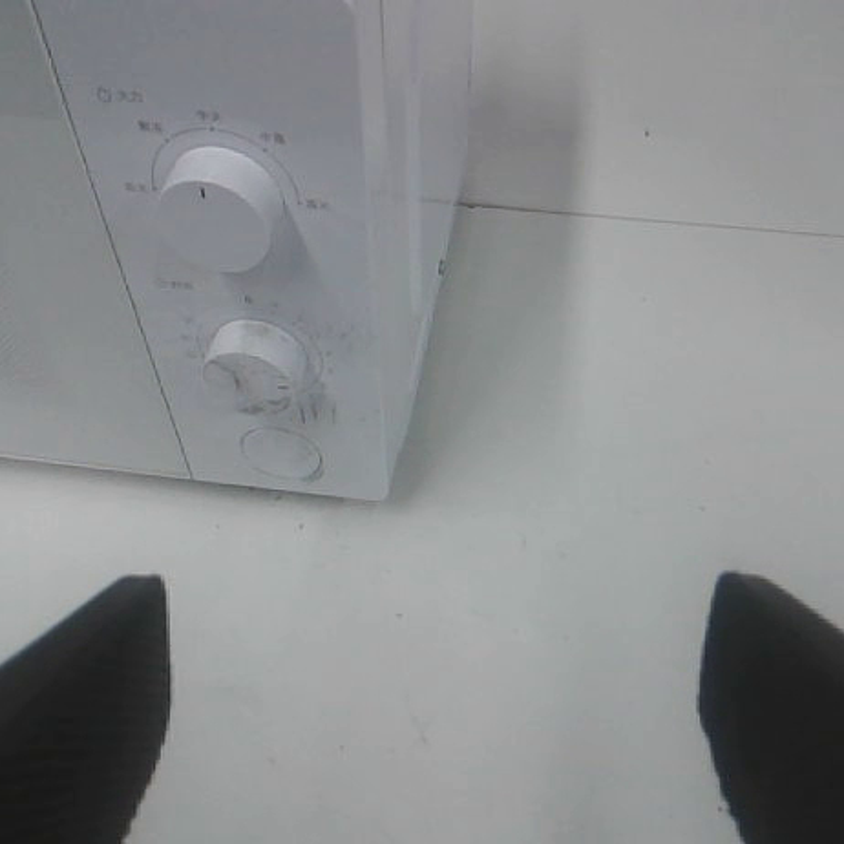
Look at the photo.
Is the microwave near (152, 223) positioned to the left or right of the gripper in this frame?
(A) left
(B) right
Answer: A
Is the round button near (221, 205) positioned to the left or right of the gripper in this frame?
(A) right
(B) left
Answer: B
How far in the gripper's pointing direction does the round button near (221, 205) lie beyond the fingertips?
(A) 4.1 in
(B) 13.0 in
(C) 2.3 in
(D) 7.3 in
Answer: D
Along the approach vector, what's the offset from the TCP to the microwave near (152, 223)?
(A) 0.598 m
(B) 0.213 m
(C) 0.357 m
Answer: B
